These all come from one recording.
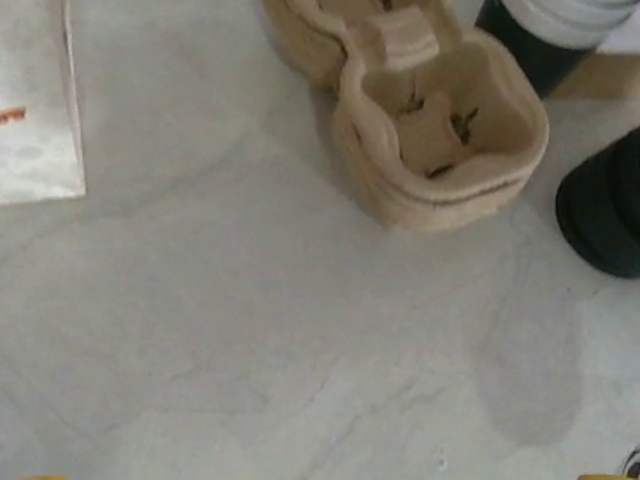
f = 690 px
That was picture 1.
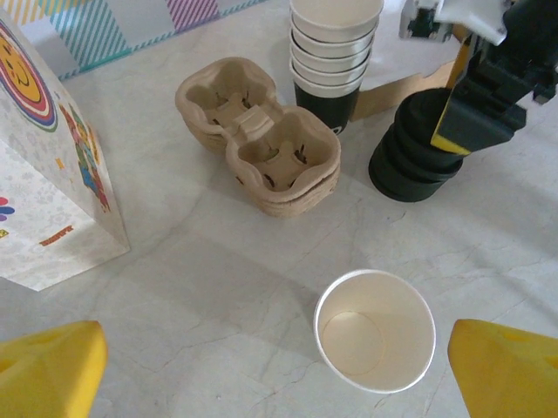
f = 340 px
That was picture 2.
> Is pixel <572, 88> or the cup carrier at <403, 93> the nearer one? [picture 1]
The cup carrier at <403, 93>.
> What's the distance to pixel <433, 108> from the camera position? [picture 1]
About 43.0 cm.
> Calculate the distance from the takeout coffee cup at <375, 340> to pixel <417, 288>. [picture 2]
About 7.5 cm.
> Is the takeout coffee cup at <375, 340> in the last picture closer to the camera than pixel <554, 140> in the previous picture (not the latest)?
Yes.
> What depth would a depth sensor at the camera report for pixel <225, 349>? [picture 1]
About 38.6 cm.
